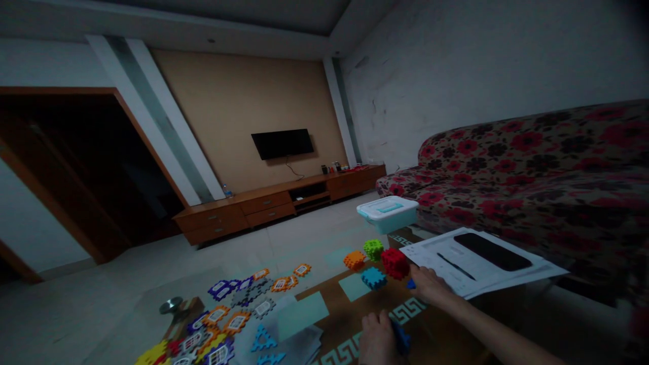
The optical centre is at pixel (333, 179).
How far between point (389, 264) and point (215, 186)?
2.195 meters

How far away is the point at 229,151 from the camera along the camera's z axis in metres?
1.970

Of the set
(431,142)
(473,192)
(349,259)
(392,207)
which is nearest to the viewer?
(349,259)

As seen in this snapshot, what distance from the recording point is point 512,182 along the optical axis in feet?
3.745

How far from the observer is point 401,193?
1.251 m

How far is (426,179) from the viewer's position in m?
1.424

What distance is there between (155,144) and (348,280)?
2.373m

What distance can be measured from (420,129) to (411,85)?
22.91 inches

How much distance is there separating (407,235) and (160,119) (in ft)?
7.894

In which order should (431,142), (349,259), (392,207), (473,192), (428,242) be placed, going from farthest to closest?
(431,142), (473,192), (392,207), (428,242), (349,259)

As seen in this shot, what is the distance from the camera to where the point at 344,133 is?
265.1cm

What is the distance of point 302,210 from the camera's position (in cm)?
209.9

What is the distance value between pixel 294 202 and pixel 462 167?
1.801m

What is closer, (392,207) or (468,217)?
(392,207)

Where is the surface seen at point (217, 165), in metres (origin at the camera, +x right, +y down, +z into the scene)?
(-1.407, -0.224, 1.953)

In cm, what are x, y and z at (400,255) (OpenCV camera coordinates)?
(19.0, 28.4, 45.1)

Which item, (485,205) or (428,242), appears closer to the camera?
(428,242)

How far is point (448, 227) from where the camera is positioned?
42.02 inches

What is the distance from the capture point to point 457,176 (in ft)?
4.591

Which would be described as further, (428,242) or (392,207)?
(392,207)

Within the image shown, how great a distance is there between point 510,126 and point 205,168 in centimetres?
281.6

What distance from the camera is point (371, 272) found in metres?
0.462

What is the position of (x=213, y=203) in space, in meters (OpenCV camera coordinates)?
(-1.495, 0.399, 2.007)
